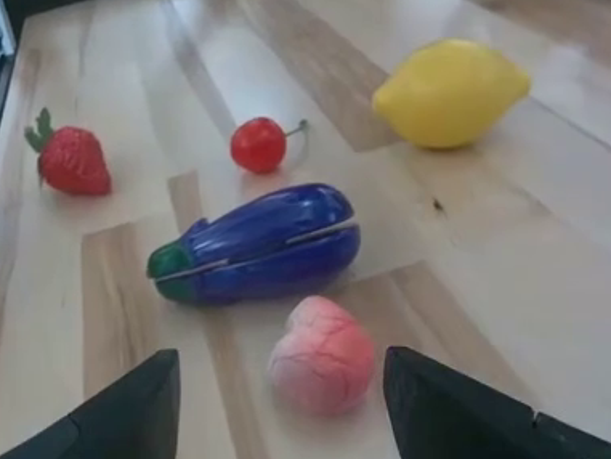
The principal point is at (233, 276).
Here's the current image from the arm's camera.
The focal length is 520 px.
**Question:** To reach the cherry, what x, y, z offset in centimeters should be added to the fingertip position? Axes are the camera's: x right, y down, z forward.
**Answer:** (0.0, -8.0, 12.0)

